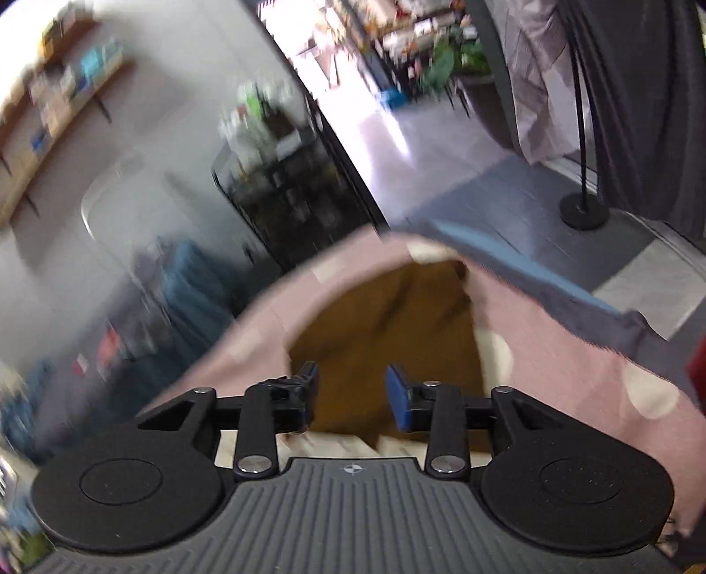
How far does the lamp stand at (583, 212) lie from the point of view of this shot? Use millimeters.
roughly 1121 mm
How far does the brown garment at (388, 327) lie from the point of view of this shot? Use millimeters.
roughly 307 mm
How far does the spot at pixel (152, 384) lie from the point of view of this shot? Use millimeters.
roughly 909 mm
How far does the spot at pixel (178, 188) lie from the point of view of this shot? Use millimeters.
roughly 1250 mm
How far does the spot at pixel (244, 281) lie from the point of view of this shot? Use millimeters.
roughly 1261 mm
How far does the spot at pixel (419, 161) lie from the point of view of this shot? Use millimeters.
roughly 2290 mm
